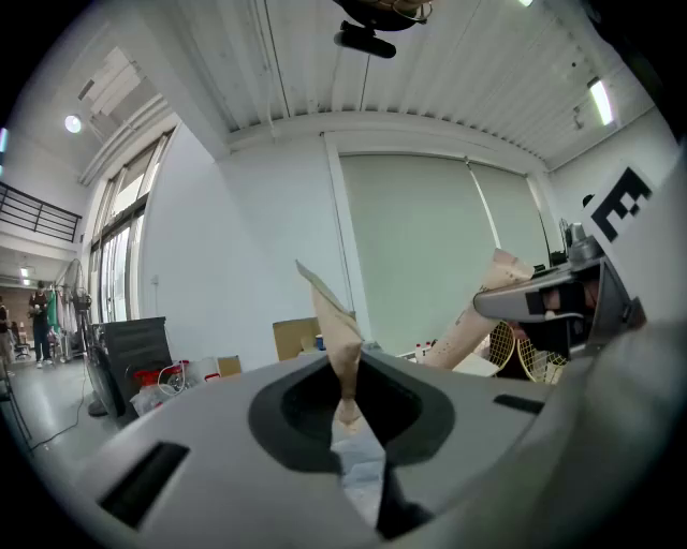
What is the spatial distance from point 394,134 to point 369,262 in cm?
150.7

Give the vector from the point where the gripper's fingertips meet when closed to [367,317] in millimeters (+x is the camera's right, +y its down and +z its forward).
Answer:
(162, 271, 1057)

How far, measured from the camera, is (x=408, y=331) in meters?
1.288

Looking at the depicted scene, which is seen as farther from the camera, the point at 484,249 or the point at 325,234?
the point at 484,249

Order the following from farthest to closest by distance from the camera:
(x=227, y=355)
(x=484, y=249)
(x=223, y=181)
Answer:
(x=484, y=249) > (x=223, y=181) > (x=227, y=355)

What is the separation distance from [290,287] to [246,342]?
566 millimetres

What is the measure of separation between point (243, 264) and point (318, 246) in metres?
0.620

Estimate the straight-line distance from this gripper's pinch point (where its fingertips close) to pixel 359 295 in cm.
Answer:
108.6

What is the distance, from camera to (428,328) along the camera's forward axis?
1306 millimetres

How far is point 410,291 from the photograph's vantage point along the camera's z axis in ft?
4.394

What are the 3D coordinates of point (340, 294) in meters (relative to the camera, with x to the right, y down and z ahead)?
(-0.029, 0.148, 1.180)

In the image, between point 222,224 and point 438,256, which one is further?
point 438,256

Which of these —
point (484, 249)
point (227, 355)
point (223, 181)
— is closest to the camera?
point (227, 355)

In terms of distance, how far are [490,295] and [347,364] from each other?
5.97 inches

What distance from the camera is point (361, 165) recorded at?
4.790ft

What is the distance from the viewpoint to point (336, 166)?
1.317 m

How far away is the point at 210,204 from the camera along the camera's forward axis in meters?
1.199

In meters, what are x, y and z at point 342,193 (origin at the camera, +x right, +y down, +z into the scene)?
(-0.015, -0.686, 1.285)

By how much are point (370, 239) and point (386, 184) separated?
0.624m

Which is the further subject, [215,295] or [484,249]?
[484,249]

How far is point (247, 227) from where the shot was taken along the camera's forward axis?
1.194 metres

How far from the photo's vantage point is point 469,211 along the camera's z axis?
59.19 inches

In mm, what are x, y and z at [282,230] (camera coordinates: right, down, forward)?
(-490, -352, 1211)

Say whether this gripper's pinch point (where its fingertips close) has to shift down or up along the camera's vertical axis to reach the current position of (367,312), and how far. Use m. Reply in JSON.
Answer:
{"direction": "down", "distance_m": 0.232}

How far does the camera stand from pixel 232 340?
3.548 feet

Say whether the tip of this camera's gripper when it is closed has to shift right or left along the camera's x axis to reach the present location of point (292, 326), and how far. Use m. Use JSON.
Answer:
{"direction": "left", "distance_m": 0.384}

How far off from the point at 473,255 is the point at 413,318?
974mm
